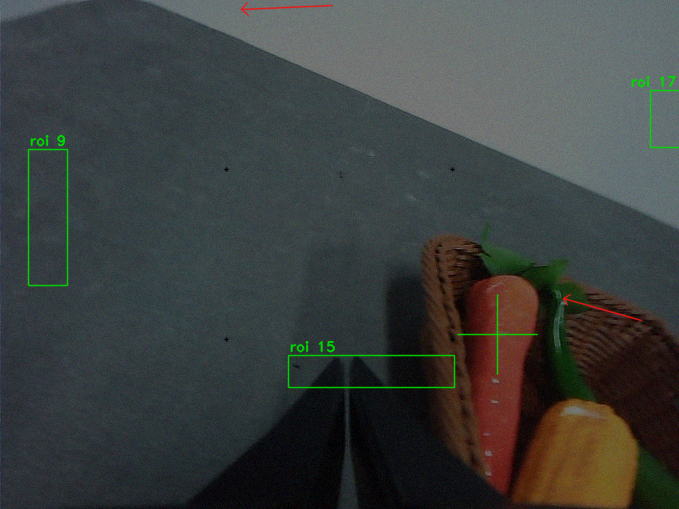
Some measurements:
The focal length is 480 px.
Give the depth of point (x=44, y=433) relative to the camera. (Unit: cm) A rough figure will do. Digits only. 20
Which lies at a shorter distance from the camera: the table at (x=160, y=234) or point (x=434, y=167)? table at (x=160, y=234)
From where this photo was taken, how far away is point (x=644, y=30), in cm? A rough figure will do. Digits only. 65
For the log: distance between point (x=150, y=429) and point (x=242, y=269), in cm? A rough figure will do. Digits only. 12
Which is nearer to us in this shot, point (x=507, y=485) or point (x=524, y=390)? point (x=507, y=485)
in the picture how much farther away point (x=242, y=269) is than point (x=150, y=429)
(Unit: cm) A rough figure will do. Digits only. 10
